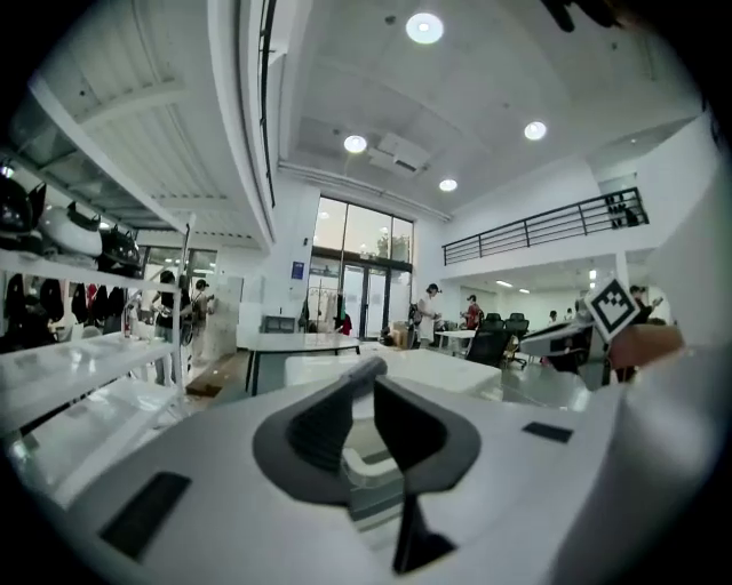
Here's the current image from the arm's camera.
**Question:** Calculate the distance from the spot at (220, 358) to the spot at (353, 134). (Unit: m) Number only.
**Answer:** 6.02

**Question:** Estimate how far from the lens the spot at (416, 153) is. (Unit: m) Number only.
**Answer:** 3.70

**Question:** So how far away from us is the spot at (353, 134) in this picture? (Unit: m) Number only.
**Answer:** 3.51

**Question:** At what distance from the camera does the spot at (519, 314) appear? (Unit: m) Number only.
**Answer:** 2.72

**Question:** Guess how far the spot at (299, 349) is from the lens. (Unit: m) Number only.
**Answer:** 1.39

**Question:** Is the spot at (285, 151) further back in the scene than the spot at (251, 170)? True or false?
**Answer:** true

**Question:** From where this photo was taken, how far away is the spot at (220, 358)? (Unit: m) Number only.
**Answer:** 2.67

